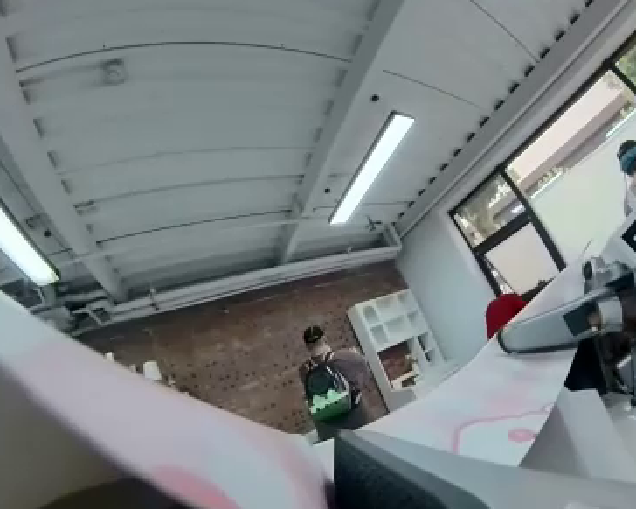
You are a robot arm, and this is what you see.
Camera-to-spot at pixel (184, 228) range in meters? 2.25
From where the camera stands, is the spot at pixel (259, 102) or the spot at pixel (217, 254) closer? spot at pixel (259, 102)
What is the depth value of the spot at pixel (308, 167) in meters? 2.26
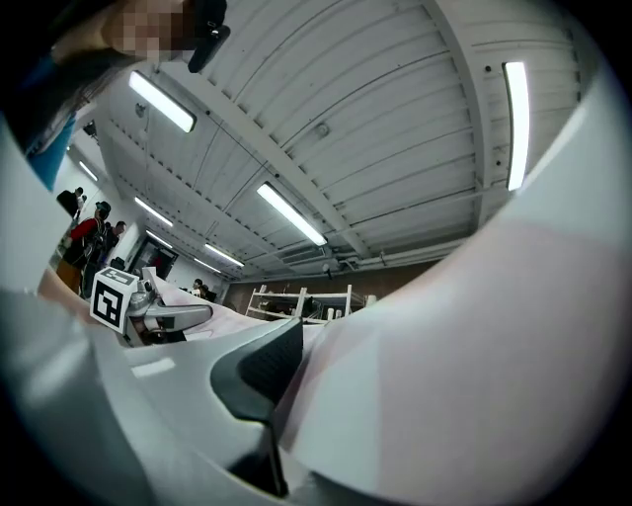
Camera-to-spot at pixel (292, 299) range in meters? 3.08
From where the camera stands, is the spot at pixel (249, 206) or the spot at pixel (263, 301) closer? spot at pixel (249, 206)
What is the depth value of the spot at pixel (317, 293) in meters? 3.25
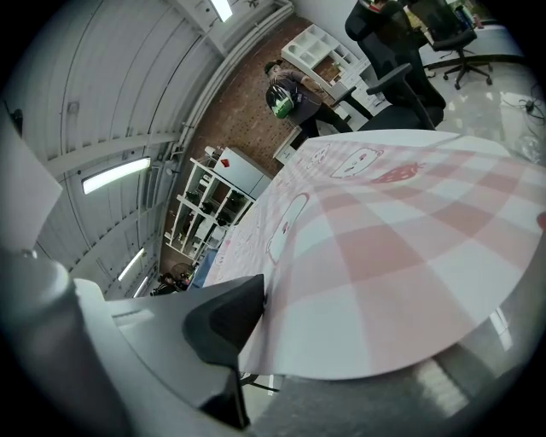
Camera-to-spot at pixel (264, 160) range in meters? 2.69
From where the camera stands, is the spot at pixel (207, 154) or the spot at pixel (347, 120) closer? spot at pixel (347, 120)
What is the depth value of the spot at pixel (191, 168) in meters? 2.74
